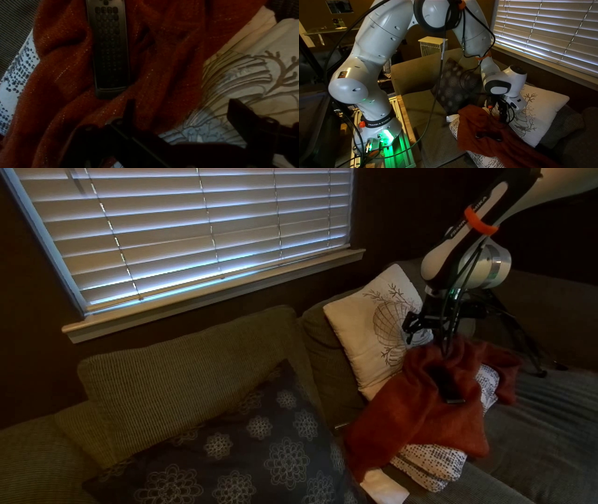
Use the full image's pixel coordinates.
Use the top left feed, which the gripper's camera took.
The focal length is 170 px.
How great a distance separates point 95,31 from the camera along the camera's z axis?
0.216 meters

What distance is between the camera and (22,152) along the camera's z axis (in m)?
0.274

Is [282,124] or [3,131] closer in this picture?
[282,124]

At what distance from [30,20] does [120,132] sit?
0.437m

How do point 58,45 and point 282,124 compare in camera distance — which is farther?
point 58,45

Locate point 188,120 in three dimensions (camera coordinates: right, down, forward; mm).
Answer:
(46, 42, 206)

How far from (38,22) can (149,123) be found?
7.39 inches

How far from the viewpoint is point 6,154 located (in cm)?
27.1

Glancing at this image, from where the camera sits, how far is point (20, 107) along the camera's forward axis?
247 mm

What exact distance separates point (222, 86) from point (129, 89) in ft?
0.361

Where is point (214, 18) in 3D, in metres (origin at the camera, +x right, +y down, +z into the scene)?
(0.076, -0.079, 0.203)

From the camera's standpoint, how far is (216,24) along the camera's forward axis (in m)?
0.206

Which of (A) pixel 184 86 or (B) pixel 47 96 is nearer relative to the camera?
(A) pixel 184 86

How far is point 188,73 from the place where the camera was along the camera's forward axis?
0.186 m

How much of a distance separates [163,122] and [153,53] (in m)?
0.099

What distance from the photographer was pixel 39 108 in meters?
0.247

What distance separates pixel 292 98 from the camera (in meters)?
0.160
